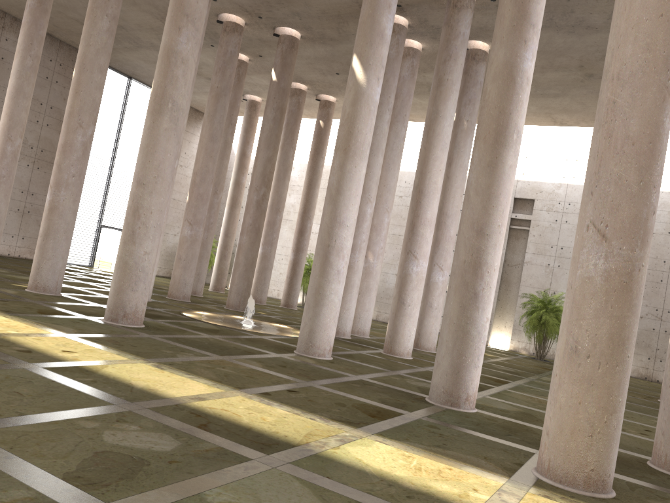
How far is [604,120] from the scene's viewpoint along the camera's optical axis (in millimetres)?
6641

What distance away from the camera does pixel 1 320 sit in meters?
9.94

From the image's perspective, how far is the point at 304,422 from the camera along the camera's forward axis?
22.7ft

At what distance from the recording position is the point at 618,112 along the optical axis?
6501 mm

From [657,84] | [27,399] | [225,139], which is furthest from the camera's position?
[225,139]

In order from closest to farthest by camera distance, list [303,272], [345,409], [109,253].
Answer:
[345,409] < [303,272] < [109,253]

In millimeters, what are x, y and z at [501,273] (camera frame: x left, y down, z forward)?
(-8162, 1074, 28441)

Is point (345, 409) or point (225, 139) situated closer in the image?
point (345, 409)

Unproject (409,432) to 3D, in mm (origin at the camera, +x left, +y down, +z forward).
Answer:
(-952, 2319, 7437)

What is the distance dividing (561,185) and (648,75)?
73.3 ft

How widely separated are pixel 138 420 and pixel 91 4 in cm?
1329

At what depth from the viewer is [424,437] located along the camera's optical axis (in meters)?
7.34

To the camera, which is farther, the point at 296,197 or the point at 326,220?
the point at 296,197

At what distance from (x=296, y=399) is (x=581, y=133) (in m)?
24.2

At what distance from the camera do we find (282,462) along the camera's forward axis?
17.6 feet

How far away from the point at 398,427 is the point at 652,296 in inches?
856

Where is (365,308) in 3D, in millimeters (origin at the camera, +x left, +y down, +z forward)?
(-1048, 1950, 19987)

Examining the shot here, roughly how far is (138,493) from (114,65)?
2998 cm

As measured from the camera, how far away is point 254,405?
7335mm

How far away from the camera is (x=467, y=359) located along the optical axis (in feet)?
31.7

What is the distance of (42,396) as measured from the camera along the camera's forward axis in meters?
5.99

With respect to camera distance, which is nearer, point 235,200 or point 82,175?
point 82,175

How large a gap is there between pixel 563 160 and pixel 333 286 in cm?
1912
